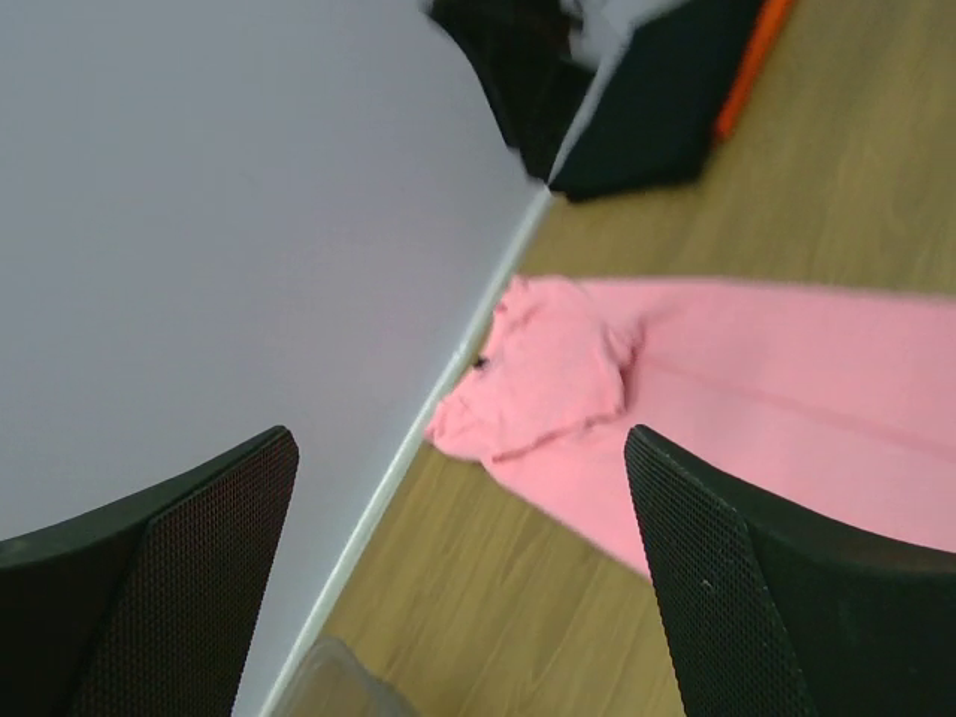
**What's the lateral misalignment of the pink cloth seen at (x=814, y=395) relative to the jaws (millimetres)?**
Right 235 mm

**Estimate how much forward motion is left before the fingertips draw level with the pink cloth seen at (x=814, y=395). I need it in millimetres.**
154 mm

